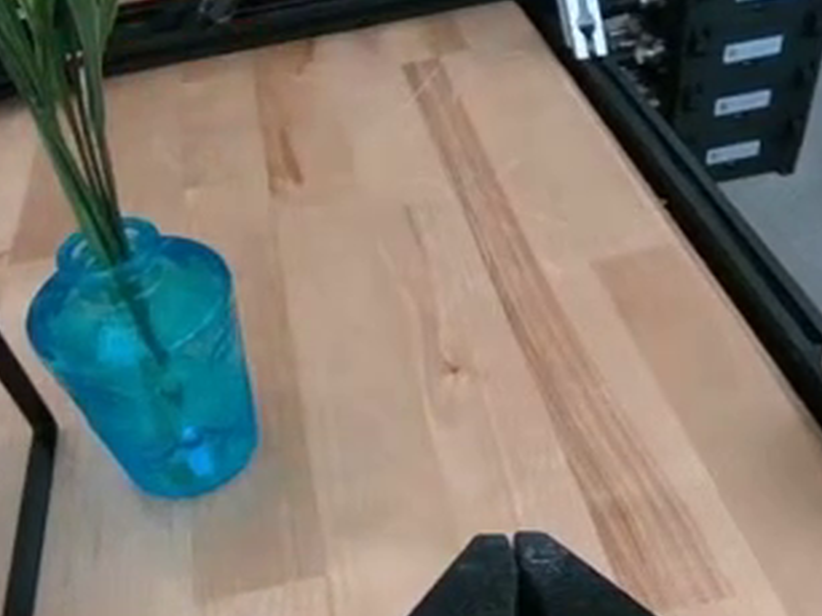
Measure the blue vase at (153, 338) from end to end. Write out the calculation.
Actual span ≈ 10.5 cm
Edge pixels: (79, 234), (244, 465)
Span in pixels = √((244 − 79)² + (465 − 234)²) = 284 px
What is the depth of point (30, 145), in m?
0.545
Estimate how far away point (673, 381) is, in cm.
35.2
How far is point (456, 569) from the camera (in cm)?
9.3
